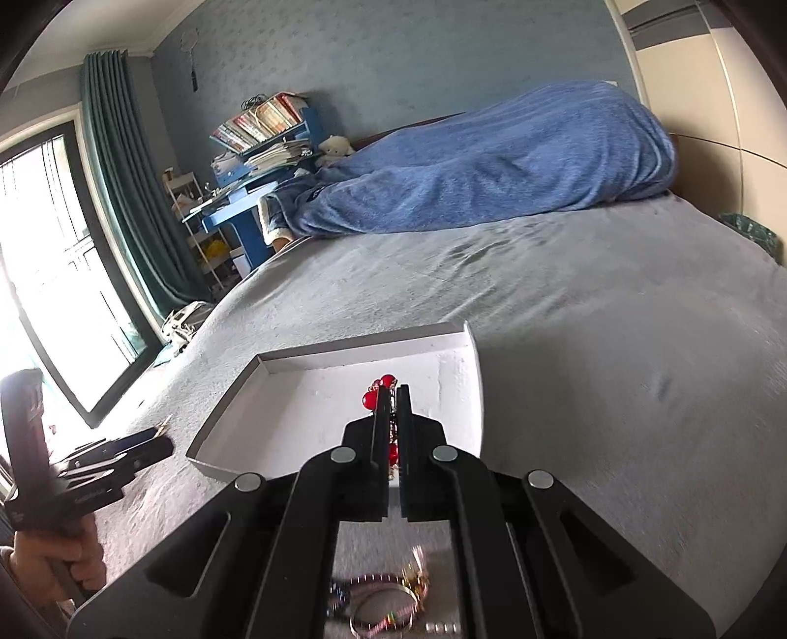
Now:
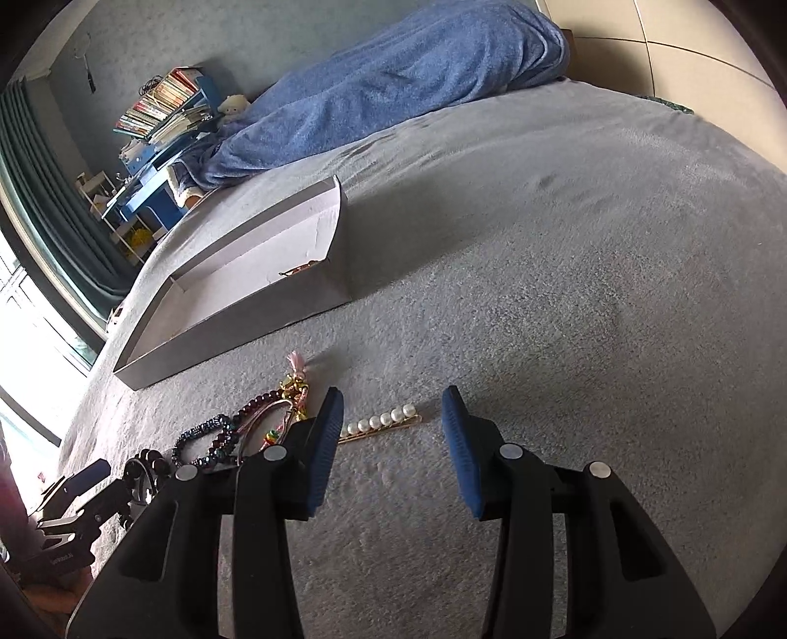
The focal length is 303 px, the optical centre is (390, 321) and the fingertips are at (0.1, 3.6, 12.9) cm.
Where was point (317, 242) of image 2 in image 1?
[442, 402]
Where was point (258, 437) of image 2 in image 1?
[371, 608]
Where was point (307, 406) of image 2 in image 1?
[427, 600]
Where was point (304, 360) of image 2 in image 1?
[427, 552]
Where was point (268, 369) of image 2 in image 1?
[385, 547]
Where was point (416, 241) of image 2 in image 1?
[546, 444]
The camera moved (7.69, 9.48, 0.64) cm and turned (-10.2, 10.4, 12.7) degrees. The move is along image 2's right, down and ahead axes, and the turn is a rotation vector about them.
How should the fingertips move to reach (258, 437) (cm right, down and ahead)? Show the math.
In image 1: (371, 608)
Lens distortion: too large to triangulate
Depth by eye ≈ 15.5 cm
Right of the camera ≈ -7.6 cm
Down from the camera ≈ 6.7 cm
Offset = (right, down, depth) − fingertips = (-7.6, 6.7, 15.5) − (0.1, 3.6, 12.9) = (-7.7, 3.1, 2.6) cm
Between the fingers? no
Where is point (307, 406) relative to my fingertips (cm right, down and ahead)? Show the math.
In image 1: (427, 600)
Lens distortion: too large to triangulate
Depth by eye ≈ 15.8 cm
Right of the camera ≈ -4.5 cm
Down from the camera ≈ 4.7 cm
Offset = (right, down, depth) − fingertips = (-4.5, 4.7, 15.8) − (0.1, 3.6, 12.9) = (-4.6, 1.1, 2.9) cm
Between the fingers? no
